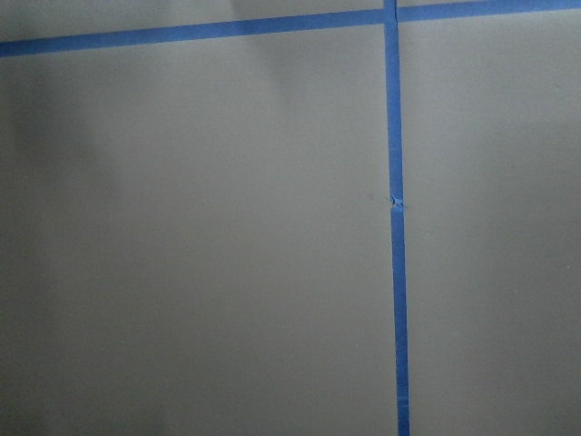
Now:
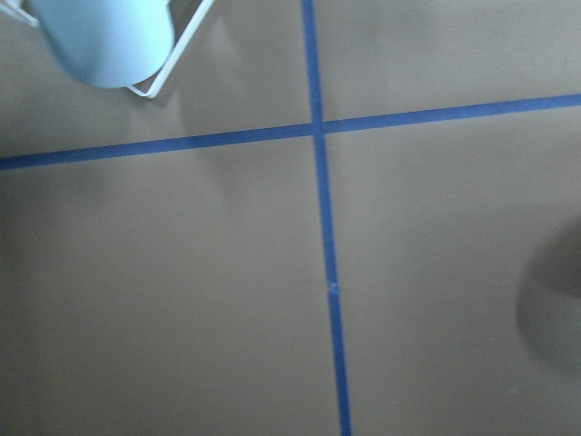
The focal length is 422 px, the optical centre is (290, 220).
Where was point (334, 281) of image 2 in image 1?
[399, 196]
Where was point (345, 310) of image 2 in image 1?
[408, 230]
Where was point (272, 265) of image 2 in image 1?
[330, 177]
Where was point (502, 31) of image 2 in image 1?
out of view
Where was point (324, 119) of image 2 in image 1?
[399, 4]
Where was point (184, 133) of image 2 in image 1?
[234, 16]
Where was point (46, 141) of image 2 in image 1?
[72, 21]
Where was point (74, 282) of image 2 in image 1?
[104, 191]
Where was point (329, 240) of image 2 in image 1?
[395, 149]
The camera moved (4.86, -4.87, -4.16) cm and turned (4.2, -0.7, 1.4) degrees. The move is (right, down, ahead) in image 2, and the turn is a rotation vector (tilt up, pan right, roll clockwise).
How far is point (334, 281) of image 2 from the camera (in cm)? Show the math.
Same point in image 1: (399, 196)
Lens distortion: small
Corrected for the turn = (399, 196) rotated by (-4.2, 0.7, -1.4) degrees = (404, 224)
Disparity in x = 404 - 334 = 70 px
Pixels from centre = 404 - 290 = 114 px
Depth = (focal length · move right - pixels from centre · move ahead) / disparity = (422 · 4.86 - 114 · (-4.16)) / 70 = (2050.92 - (-474.24)) / 70 = 2525.16 / 70 = 36.1 cm
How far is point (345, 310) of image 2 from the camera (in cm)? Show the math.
Same point in image 1: (408, 230)
Lens distortion: small
Corrected for the turn = (408, 230) rotated by (-4.2, 0.7, -1.4) degrees = (415, 258)
Disparity in x = 415 - 345 = 70 px
Pixels from centre = 415 - 290 = 125 px
Depth = (focal length · move right - pixels from centre · move ahead) / disparity = (422 · 4.86 - 125 · (-4.16)) / 70 = (2050.92 - (-520)) / 70 = 2570.92 / 70 = 36.7 cm
